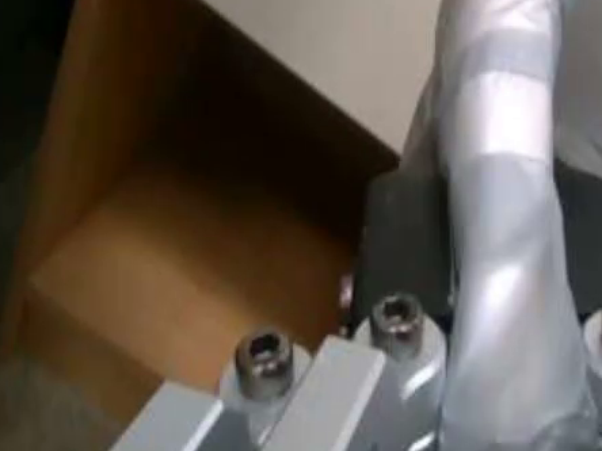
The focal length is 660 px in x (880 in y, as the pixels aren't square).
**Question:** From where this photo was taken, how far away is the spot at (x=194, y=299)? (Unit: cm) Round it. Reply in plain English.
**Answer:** The spot at (x=194, y=299) sits 53 centimeters from the camera.

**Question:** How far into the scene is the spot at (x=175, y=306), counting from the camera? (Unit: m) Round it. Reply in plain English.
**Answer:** From the viewpoint of this photo, the spot at (x=175, y=306) is 0.52 meters away.

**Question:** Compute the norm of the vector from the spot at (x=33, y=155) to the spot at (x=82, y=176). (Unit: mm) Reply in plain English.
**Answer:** The distance of the spot at (x=33, y=155) from the spot at (x=82, y=176) is about 158 millimeters.

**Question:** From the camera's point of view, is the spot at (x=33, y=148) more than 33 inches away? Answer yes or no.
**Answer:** No

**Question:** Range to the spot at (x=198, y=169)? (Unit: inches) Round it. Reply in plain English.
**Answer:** In this image, the depth of the spot at (x=198, y=169) is roughly 24 inches.

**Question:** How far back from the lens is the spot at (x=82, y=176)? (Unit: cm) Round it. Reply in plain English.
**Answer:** The camera is separated from the spot at (x=82, y=176) by 48 centimeters.

